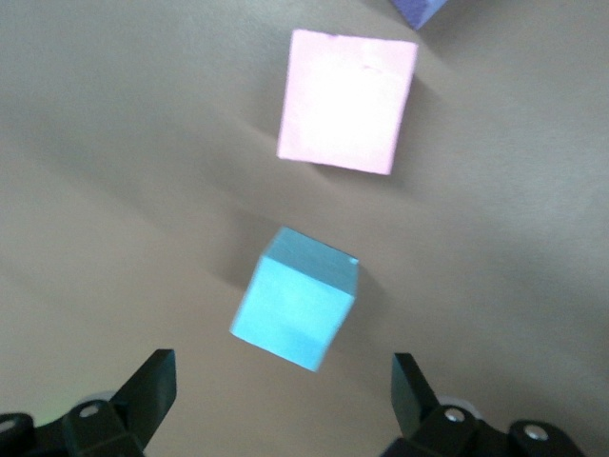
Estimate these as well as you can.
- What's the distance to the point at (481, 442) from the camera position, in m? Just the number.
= 0.099
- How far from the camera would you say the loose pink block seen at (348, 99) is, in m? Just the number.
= 0.182
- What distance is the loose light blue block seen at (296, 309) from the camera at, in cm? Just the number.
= 22.2
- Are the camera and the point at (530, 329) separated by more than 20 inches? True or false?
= false
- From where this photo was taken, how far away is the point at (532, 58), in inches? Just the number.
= 8.4
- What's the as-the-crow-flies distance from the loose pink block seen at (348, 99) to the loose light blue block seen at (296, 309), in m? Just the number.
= 0.122
